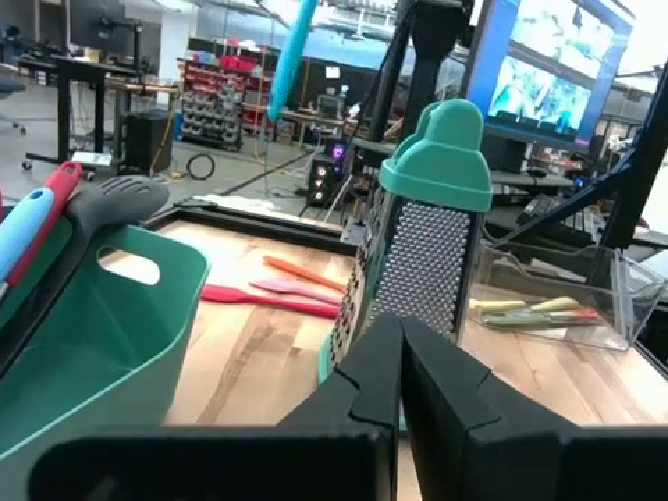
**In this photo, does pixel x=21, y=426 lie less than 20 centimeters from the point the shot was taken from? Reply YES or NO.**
NO

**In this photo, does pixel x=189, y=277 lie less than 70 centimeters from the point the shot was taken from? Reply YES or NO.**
YES

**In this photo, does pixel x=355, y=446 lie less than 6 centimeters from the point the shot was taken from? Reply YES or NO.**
YES

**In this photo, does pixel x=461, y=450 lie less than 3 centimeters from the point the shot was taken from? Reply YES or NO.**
NO

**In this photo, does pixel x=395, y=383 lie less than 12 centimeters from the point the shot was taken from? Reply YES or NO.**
YES

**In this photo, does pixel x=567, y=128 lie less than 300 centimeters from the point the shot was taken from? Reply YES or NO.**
YES

